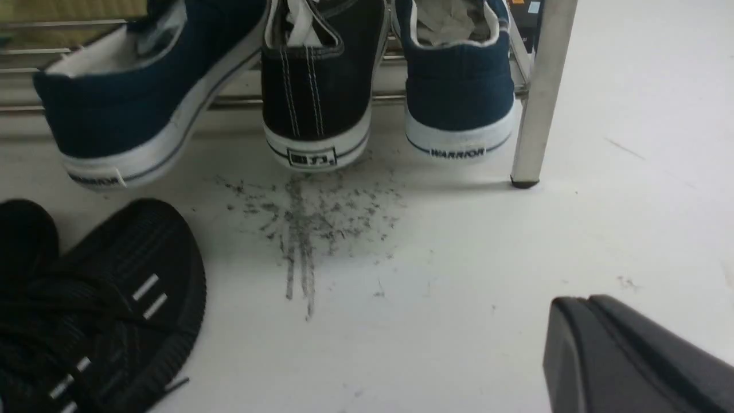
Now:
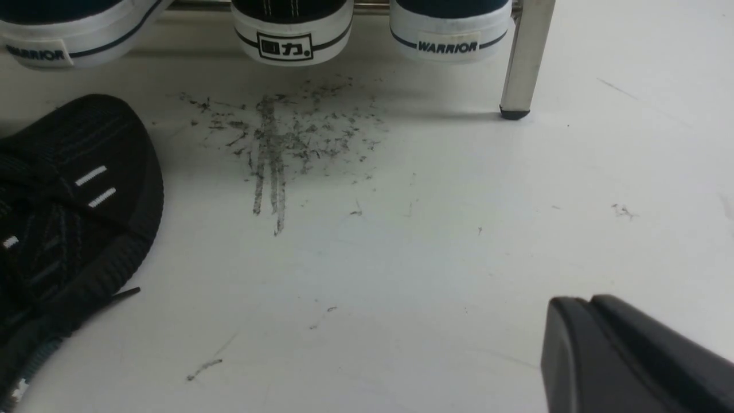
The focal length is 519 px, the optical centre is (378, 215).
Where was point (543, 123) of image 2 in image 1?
[553, 190]
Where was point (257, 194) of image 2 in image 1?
[289, 279]
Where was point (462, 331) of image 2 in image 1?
out of view
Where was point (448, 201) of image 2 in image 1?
[463, 278]
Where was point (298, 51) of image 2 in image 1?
[323, 161]
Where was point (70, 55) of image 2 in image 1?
[123, 179]
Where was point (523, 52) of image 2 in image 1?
[528, 131]
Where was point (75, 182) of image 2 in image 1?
[133, 296]
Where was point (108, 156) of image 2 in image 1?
[158, 263]
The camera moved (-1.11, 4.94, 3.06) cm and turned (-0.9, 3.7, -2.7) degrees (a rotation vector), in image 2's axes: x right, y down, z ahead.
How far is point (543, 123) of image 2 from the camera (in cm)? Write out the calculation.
Same point in image 1: (553, 190)
Lens distortion: small
With the camera's turn undone = (553, 190) rotated by (0.9, -3.7, 2.7) degrees = (518, 190)
Shift in y = 190 − 123 = 67 px
Pixels from centre = 190 − 215 = -25 px
Depth = (focal length × move down − pixels from centre × move ahead) ÷ shift = (519 × 4.94 − (-25) × 3.06) ÷ 67 = (2563.86 − (-76.5)) ÷ 67 = 2640.36 ÷ 67 = 39.4 cm
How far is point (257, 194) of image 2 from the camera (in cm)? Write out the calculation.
Same point in image 1: (289, 279)
Lens distortion: small
With the camera's turn undone = (289, 279) rotated by (0.9, -3.7, 2.7) degrees = (251, 266)
Shift in y = 266 − 194 = 72 px
Pixels from centre = 266 − 215 = 51 px
Depth = (focal length × move down − pixels from centre × move ahead) ÷ shift = (519 × 4.94 − 51 × 3.06) ÷ 72 = (2563.86 − 156.06) ÷ 72 = 2407.8 ÷ 72 = 33.4 cm
